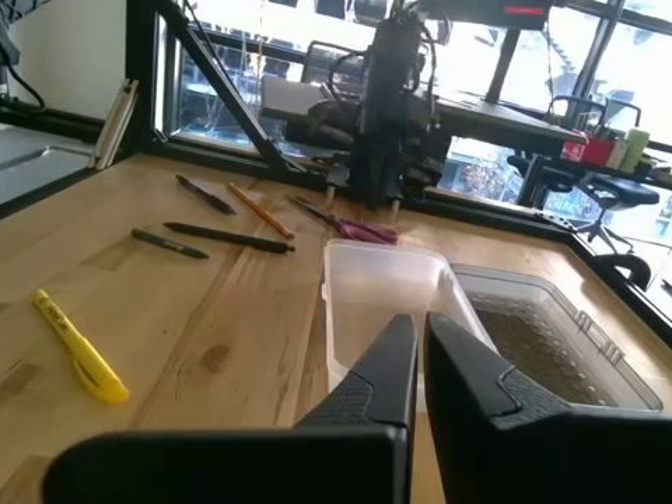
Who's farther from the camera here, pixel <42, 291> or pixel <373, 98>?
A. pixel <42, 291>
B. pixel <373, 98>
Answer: B
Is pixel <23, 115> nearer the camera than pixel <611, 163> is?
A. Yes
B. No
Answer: A
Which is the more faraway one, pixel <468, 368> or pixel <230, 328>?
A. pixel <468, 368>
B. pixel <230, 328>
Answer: B
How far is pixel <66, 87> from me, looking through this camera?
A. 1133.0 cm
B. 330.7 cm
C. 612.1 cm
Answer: B
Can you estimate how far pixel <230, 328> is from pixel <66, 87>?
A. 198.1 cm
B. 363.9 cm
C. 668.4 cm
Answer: B
